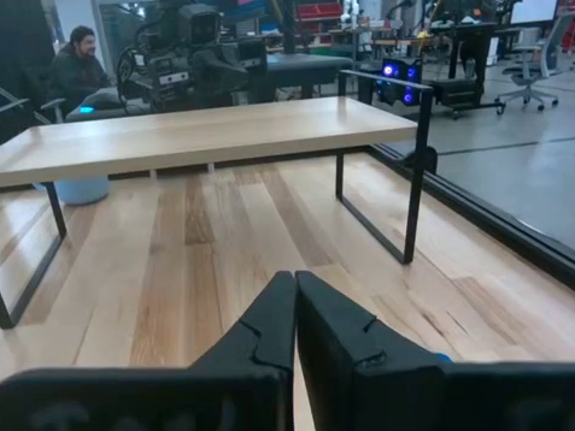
**Question:** Give the depth of the shelf at 193,131 relative to the camera. (in millimeters) Just the number.
**Answer:** 378

**Question:** Length of the straight line joining the shelf at 193,131 and the surface at 83,165 in millimeters? Just the number.
**Answer:** 114

**Question:** Let me know the depth of the surface at 461,164. (in millimeters) Just the number.
**Answer:** 3164

**Question:** what is distance of the surface at 382,302 to the camera
(in millimeters) Just the number.
**Answer:** 373

**Question:** Between the surface at 151,188 and the surface at 461,164, what's the distance in millimeters? Just the number.
**Answer:** 2980

